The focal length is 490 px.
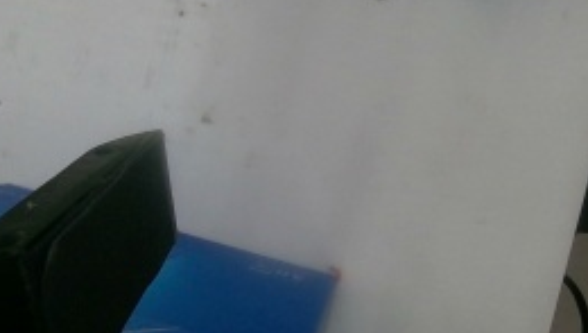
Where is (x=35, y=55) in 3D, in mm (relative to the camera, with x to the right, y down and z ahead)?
(-182, -79, 365)

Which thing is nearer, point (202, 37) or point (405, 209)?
point (405, 209)

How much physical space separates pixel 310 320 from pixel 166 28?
22.0cm

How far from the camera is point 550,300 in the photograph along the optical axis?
307 mm

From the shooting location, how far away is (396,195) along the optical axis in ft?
1.055

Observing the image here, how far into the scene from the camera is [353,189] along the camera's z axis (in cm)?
32.7

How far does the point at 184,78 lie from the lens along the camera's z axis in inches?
13.60

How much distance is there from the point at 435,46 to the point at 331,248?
0.151 m

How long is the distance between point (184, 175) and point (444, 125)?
179 millimetres

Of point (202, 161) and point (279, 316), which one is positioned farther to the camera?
point (202, 161)

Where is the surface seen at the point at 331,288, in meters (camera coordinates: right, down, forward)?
(0.024, 0.074, 0.304)

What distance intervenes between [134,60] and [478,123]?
23.9 centimetres

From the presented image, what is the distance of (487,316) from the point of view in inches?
12.36

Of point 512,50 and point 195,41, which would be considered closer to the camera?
point 512,50

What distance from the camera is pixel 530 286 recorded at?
308 millimetres

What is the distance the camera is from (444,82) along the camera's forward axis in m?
0.313

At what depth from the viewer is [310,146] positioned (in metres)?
0.331
